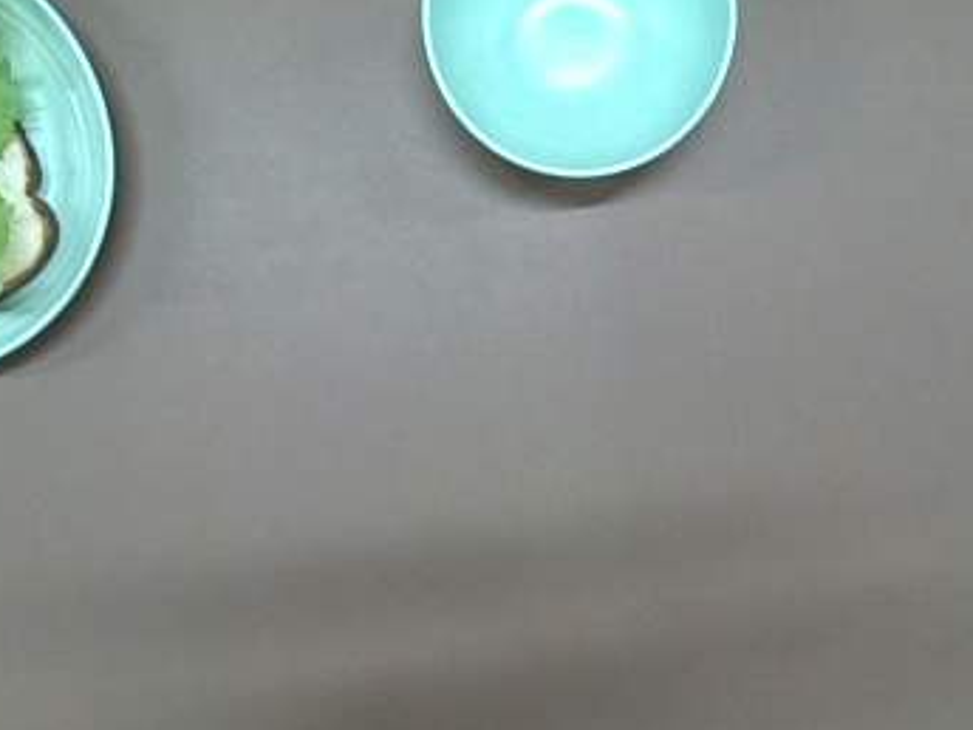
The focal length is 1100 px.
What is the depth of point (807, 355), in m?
0.547
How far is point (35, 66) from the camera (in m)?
0.497
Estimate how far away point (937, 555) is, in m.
0.564
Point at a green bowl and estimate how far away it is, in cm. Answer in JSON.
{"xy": [578, 15], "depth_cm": 50.8}
